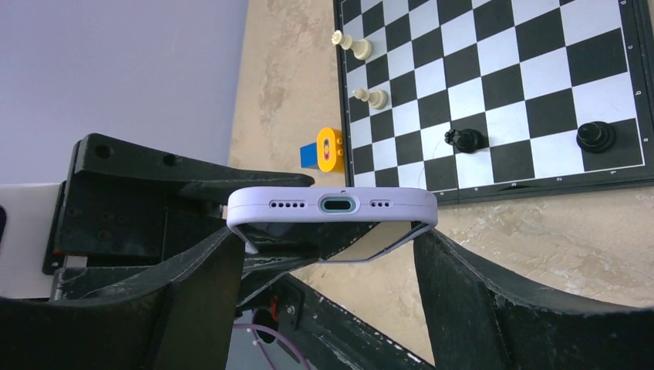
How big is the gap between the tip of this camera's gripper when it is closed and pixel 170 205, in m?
0.112

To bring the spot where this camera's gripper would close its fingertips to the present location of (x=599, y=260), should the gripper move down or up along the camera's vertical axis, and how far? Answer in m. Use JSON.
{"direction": "down", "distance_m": 0.032}

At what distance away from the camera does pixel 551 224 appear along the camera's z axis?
0.298 meters

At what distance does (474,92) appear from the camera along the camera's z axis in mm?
330

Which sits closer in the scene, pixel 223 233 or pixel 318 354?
pixel 223 233

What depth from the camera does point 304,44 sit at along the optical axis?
22.30 inches

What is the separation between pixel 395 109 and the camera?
0.400 m

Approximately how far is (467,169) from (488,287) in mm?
276

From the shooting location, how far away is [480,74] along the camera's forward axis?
326mm

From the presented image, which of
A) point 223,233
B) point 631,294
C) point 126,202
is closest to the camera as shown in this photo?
point 223,233

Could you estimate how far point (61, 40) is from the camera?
0.573 metres

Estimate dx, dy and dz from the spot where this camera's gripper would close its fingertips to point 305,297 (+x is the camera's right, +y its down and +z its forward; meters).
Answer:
(-0.044, 0.148, 0.393)

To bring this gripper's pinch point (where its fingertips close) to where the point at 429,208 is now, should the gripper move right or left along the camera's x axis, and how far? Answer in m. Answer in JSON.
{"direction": "right", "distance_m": 0.035}

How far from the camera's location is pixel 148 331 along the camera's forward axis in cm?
6.8

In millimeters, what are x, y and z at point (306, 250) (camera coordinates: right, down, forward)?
(-11, 26, 143)

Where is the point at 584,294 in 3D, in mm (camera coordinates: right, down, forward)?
(213, 88, 279)

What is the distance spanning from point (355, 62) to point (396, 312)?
1.081 ft

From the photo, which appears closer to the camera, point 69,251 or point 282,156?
point 69,251

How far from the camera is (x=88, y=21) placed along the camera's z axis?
0.589 m

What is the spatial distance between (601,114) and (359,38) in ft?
0.958

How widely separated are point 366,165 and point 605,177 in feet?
0.801

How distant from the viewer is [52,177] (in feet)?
1.987

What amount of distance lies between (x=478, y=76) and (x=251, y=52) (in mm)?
511

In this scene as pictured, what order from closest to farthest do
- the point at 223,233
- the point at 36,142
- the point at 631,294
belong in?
the point at 223,233 < the point at 631,294 < the point at 36,142

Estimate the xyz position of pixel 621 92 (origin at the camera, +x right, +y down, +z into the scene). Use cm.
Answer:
(21.8, -7.3, 25.0)

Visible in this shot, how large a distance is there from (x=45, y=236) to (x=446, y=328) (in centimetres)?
19.2

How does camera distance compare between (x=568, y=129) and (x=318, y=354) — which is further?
(x=318, y=354)
